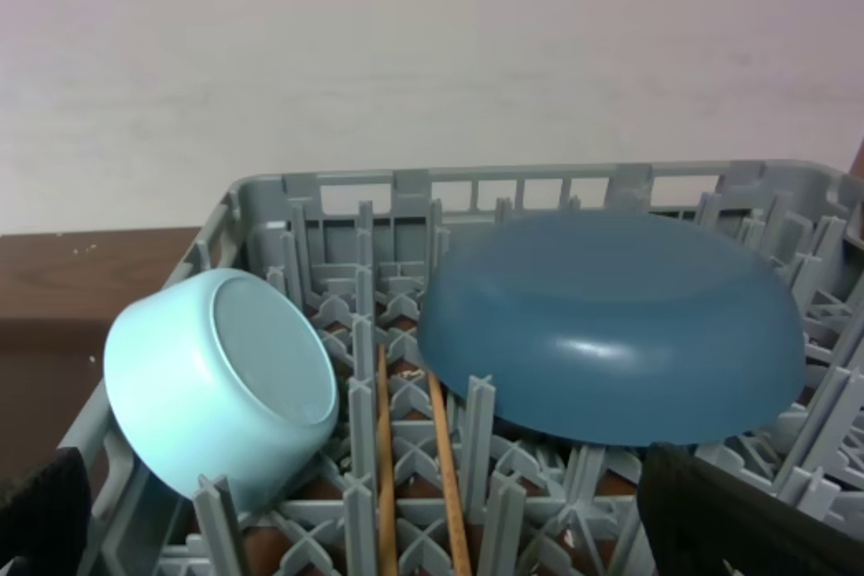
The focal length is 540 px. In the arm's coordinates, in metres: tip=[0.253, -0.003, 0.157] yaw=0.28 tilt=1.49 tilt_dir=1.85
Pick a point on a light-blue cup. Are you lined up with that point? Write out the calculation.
Light-blue cup: pixel (222, 388)
Where the gripper would land if lowered vertically: below the image
Error right in the image ≈ -0.061 m
Error up in the image ≈ 0.105 m
Image right, in the arm's axes = (cos(yaw), sin(yaw)) = (cos(0.28), sin(0.28)) = (0.961, 0.276)
Image up, in the arm's axes = (-sin(yaw), cos(yaw)) = (-0.276, 0.961)
Move = error right * image right + error up * image up = -0.061 * (0.961, 0.276) + 0.105 * (-0.276, 0.961) = (-0.088, 0.084) m
New position = tip + move = (0.253, -0.003) + (-0.088, 0.084) = (0.165, 0.081) m
Distance to move = sqrt((-0.088)^2 + 0.084^2) = 0.122 m
Lined up (within 0.02 m)? 0.122 >= 0.02, so no
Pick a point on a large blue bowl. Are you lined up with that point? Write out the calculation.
Large blue bowl: pixel (623, 316)
Where the gripper would land if lowered vertically: below the image
Error right in the image ≈ 0.110 m
Error up in the image ≈ 0.137 m
Image right, in the arm's axes = (cos(yaw), sin(yaw)) = (cos(0.28), sin(0.28)) = (0.961, 0.276)
Image up, in the arm's axes = (-sin(yaw), cos(yaw)) = (-0.276, 0.961)
Move = error right * image right + error up * image up = 0.110 * (0.961, 0.276) + 0.137 * (-0.276, 0.961) = (0.068, 0.162) m
New position = tip + move = (0.253, -0.003) + (0.068, 0.162) = (0.321, 0.159) m
Distance to move = sqrt(0.068^2 + 0.162^2) = 0.176 m
Lined up (within 0.02 m)? 0.176 >= 0.02, so no
